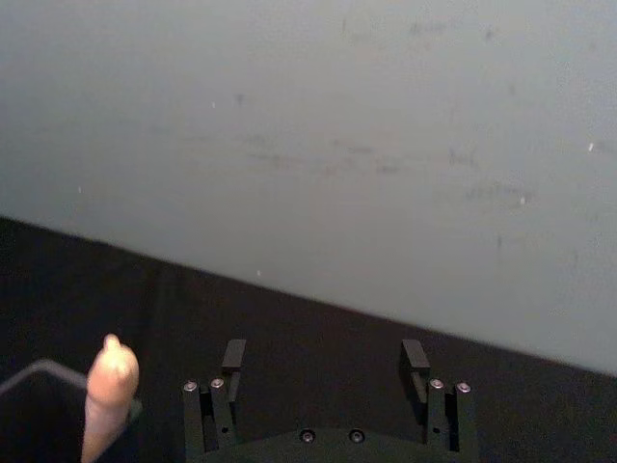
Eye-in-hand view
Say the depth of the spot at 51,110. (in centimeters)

Estimated at 49.6 cm.

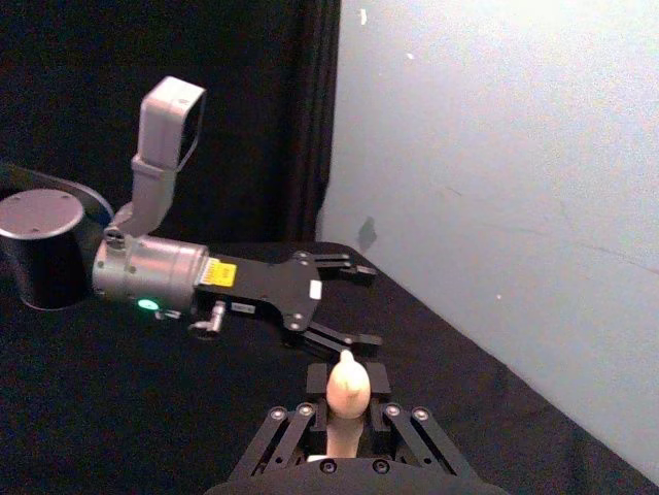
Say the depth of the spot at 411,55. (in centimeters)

Estimated at 65.9 cm.

